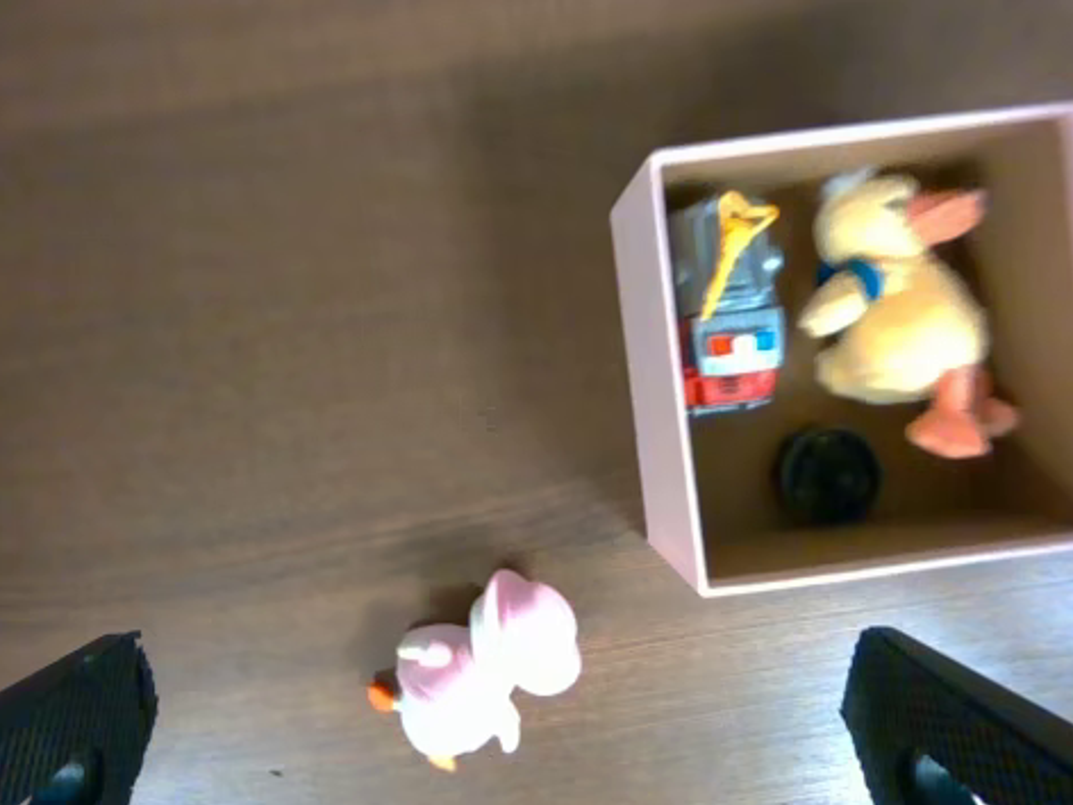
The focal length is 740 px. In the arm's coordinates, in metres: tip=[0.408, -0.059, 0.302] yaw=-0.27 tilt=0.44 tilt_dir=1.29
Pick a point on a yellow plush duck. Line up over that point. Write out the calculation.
Yellow plush duck: pixel (894, 299)
Going straight down, the gripper lands at: (500, 465)
Gap right in the picture ≈ 0.188 m
Gap up in the picture ≈ 0.087 m
Picture right, in the arm's axes = (cos(yaw), sin(yaw)) = (cos(-0.27), sin(-0.27)) = (0.964, -0.267)
Picture up, in the arm's axes = (-sin(yaw), cos(yaw)) = (0.267, 0.964)
Move = gap right × picture right + gap up × picture up = 0.188 × (0.964, -0.267) + 0.087 × (0.267, 0.964) = (0.204, 0.034) m
New position = tip + move = (0.408, -0.059) + (0.204, 0.034) = (0.612, -0.025) m
Length of the move = √(0.204² + 0.034²) = 0.207 m
Lined up to begin with (within 0.02 m)? 0.207 ≥ 0.02, so no
